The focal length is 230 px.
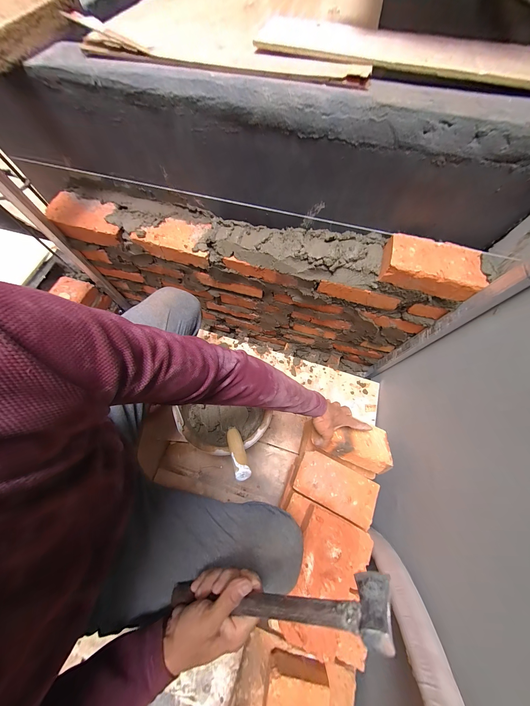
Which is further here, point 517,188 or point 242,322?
point 242,322

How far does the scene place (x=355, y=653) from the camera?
413 mm

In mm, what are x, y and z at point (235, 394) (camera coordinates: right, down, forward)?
(-47, 67, 365)

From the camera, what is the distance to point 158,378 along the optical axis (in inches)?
8.72

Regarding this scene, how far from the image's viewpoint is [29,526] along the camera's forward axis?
15.4cm

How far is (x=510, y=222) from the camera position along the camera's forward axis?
422 millimetres

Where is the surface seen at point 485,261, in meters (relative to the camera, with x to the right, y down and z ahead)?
(0.430, -0.178, 0.443)

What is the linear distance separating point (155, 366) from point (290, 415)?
0.582 metres

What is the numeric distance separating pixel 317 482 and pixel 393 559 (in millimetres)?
193

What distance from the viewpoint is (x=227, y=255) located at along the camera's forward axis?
520 millimetres

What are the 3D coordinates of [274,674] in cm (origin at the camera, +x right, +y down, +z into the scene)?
(1.5, 53.3, 37.7)

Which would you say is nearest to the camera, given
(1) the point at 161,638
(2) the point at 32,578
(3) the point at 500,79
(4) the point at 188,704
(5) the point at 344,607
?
(2) the point at 32,578

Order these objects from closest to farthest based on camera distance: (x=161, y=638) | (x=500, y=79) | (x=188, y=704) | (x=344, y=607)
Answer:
(x=344, y=607) → (x=161, y=638) → (x=500, y=79) → (x=188, y=704)

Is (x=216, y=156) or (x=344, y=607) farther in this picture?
(x=216, y=156)

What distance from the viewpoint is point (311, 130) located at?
37.4 centimetres

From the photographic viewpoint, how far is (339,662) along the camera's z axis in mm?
412

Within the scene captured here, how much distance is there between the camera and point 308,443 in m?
0.606

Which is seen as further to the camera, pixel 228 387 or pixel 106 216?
pixel 106 216

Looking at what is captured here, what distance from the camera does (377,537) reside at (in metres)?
0.515

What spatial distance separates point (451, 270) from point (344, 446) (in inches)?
16.66

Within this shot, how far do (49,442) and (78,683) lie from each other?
34.5 cm

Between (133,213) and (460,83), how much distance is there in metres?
0.652

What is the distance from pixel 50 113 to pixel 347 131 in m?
0.538
